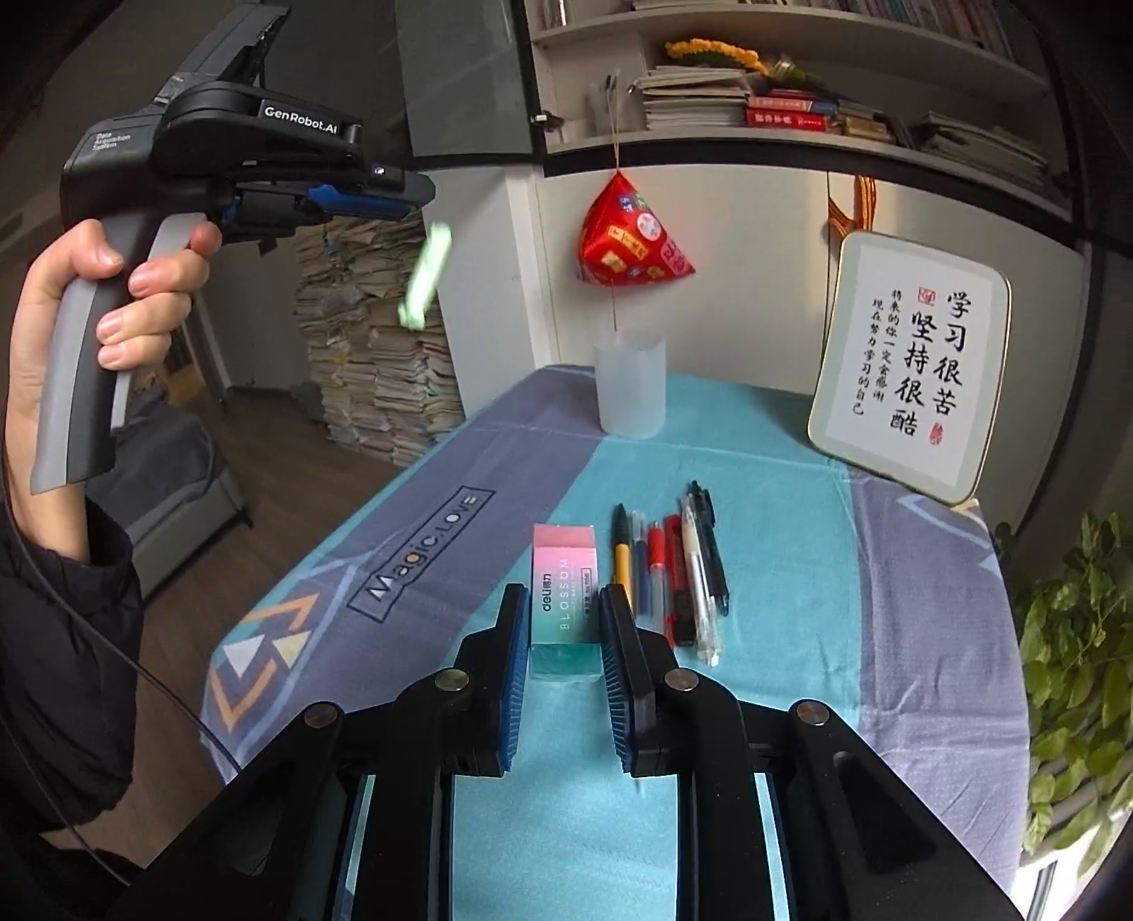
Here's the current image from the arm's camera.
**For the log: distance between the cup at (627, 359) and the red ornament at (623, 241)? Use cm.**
29.2

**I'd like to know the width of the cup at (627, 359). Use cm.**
6.9

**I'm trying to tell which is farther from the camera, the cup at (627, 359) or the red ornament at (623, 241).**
red ornament

